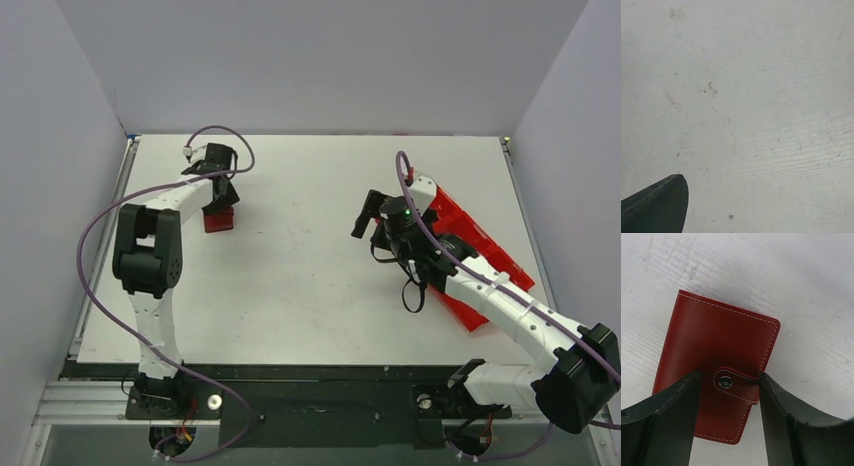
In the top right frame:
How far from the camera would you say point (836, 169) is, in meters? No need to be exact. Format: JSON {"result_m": 0.32}
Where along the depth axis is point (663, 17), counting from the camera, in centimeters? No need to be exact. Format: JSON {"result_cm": 44}
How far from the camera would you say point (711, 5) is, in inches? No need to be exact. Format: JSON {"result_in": 16}
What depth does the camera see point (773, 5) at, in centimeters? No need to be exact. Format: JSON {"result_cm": 37}
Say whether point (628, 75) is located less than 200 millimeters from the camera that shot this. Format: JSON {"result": false}
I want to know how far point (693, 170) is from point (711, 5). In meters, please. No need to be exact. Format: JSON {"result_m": 0.17}
